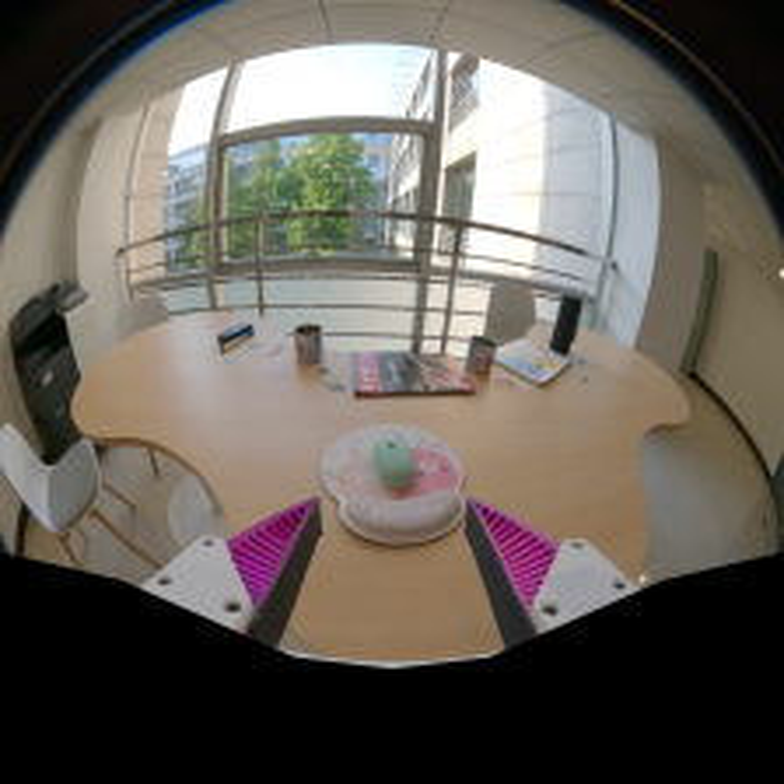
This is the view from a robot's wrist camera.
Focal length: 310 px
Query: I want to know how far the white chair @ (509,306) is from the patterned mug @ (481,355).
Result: From the white chair @ (509,306) to the patterned mug @ (481,355) it is 1076 mm.
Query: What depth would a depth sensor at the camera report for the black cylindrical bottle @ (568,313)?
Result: Measured from the camera, the black cylindrical bottle @ (568,313) is 891 mm away.
